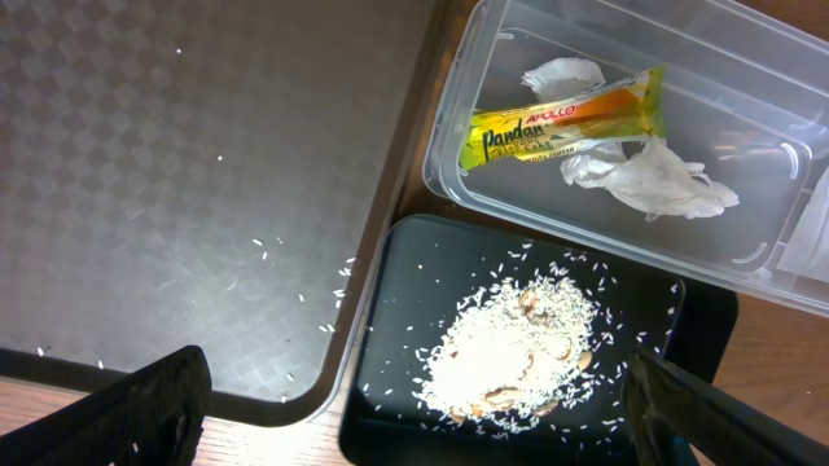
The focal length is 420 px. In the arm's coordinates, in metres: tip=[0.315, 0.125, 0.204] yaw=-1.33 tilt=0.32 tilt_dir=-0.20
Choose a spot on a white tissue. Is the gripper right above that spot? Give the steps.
White tissue: pixel (805, 259)
Spot straight below the gripper: (370, 239)
Offset right in the image ≈ 0.329 m
Offset up in the image ≈ -0.017 m
Image right, in the arm's axes = (cos(yaw), sin(yaw)) = (cos(-1.33), sin(-1.33)) = (0.238, -0.971)
Image up, in the arm's axes = (-sin(yaw), cos(yaw)) = (0.971, 0.238)
Move = offset right · image right + offset up · image up = 0.329 · (0.238, -0.971) + (-0.017) · (0.971, 0.238) = (0.062, -0.324) m
New position = tip + move = (0.315, 0.125) + (0.062, -0.324) = (0.377, -0.199) m
Distance to move = √(0.062² + (-0.324)²) = 0.330 m
Lined up (within 0.02 m)? 0.330 ≥ 0.02, so no
